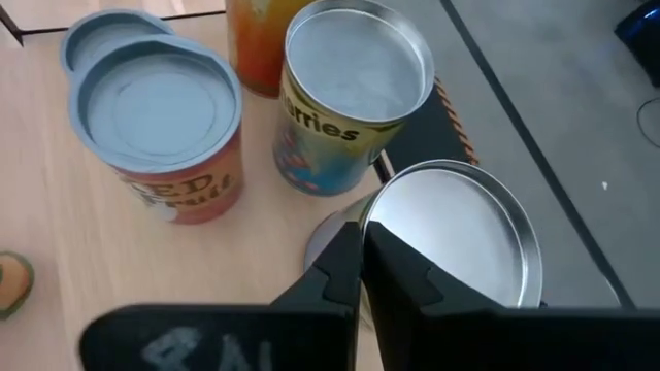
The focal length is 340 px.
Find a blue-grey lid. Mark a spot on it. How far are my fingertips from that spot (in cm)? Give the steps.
Where the fingertips would meet: pixel (361, 241), depth ≈ 10.9 cm
Blue-grey lid: pixel (113, 25), depth ≈ 20.2 cm
Forward = object depth - fingertip depth = 20.2 - 10.9 = 9.3 cm
Right of the fingertips ≈ -14.2 cm
Down from the fingertips ≈ -11.6 cm
Total distance = sqrt(forward^2 + right^2 + down^2) = sqrt(9.3^2 + (-14.2)^2 + (-11.6)^2) = 20.6 cm
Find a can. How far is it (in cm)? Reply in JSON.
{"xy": [358, 62], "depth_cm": 14.9}
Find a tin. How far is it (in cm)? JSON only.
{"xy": [443, 205], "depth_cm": 13.7}
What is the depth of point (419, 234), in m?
0.13
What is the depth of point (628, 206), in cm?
169.3
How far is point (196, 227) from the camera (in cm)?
19.8
